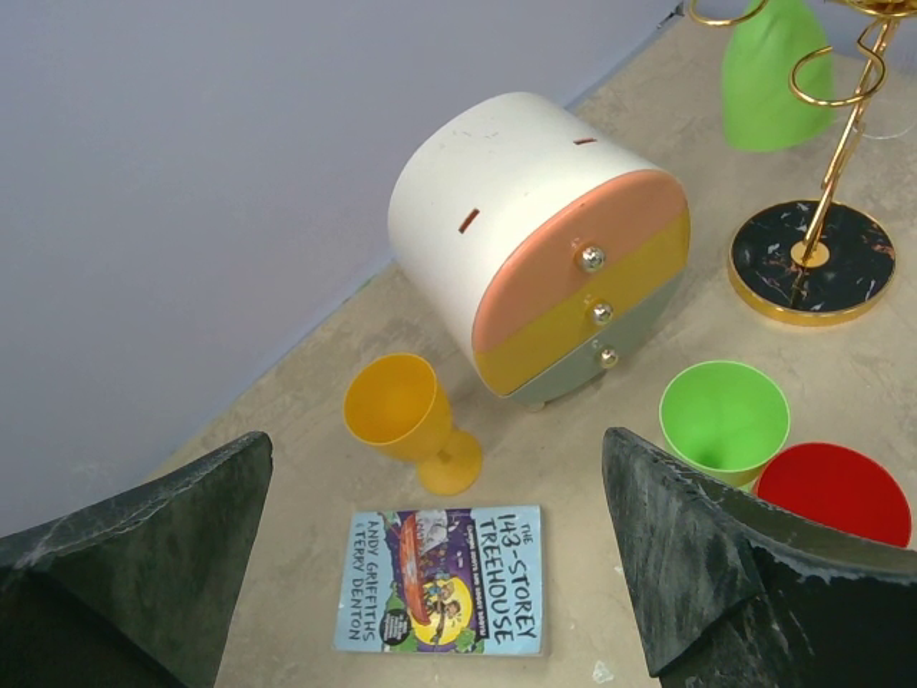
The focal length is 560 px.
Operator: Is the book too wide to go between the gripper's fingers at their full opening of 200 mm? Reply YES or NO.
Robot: NO
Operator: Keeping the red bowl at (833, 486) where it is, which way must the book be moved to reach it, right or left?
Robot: right
